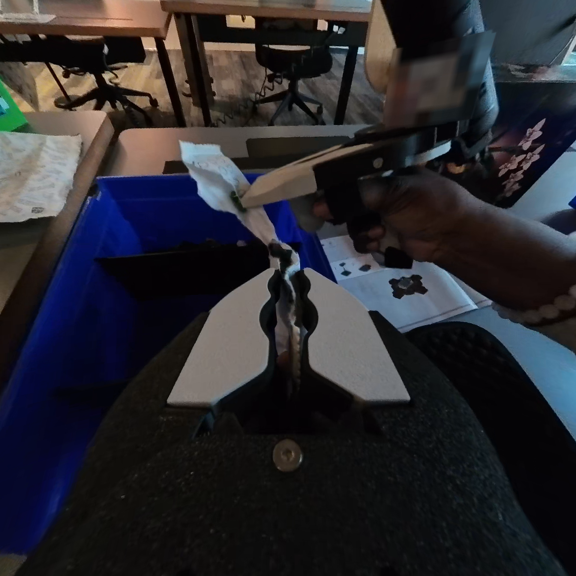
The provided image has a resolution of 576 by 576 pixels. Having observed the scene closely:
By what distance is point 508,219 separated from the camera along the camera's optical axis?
0.162 meters

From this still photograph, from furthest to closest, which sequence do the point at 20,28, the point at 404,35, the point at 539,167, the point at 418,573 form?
the point at 20,28
the point at 539,167
the point at 404,35
the point at 418,573

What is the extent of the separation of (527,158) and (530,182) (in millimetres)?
70

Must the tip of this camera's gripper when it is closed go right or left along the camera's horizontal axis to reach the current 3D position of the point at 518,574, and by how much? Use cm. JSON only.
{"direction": "right", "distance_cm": 3.4}

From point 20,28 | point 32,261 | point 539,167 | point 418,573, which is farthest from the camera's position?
point 20,28

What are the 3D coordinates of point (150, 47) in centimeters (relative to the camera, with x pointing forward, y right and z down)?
(323.3, -184.4, -322.0)

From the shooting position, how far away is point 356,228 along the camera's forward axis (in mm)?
200

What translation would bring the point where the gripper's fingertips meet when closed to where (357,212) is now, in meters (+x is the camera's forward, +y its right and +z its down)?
(0.023, 0.048, -0.043)

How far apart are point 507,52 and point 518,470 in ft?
1.770

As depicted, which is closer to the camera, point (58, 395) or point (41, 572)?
point (41, 572)

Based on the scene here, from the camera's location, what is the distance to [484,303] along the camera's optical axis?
325mm

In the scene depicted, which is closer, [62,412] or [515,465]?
[62,412]

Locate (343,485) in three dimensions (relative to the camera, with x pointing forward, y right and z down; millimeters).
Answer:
(45, 10, 37)

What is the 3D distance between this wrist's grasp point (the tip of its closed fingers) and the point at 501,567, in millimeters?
123

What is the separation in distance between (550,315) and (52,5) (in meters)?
2.338

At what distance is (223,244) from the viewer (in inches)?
13.69

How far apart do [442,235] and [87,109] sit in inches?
122.64

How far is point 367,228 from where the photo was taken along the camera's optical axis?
19.4cm

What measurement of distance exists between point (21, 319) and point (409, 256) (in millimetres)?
387

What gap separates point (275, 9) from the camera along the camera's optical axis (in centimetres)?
118.1

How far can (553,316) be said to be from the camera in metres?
0.172

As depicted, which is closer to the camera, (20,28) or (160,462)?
(160,462)

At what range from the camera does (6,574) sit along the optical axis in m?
0.167

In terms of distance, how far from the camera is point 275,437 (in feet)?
0.172

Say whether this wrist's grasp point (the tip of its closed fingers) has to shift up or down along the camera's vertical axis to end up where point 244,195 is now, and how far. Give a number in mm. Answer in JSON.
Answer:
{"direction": "up", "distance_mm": 57}

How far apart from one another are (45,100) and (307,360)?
3.503m

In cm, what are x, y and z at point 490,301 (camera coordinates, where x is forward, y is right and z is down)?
(32.6, 27.3, 1.8)
